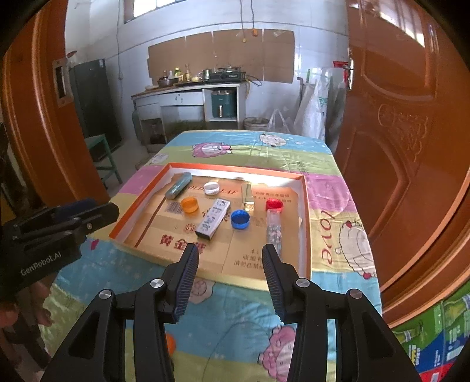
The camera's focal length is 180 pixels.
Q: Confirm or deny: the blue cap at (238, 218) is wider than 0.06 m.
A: No
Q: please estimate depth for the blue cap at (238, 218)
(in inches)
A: It's roughly 11.4 in from the lens.
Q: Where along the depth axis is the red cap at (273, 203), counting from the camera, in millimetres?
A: About 311 mm.
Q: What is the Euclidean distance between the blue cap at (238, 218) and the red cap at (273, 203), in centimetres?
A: Somewhere around 6.8 cm.
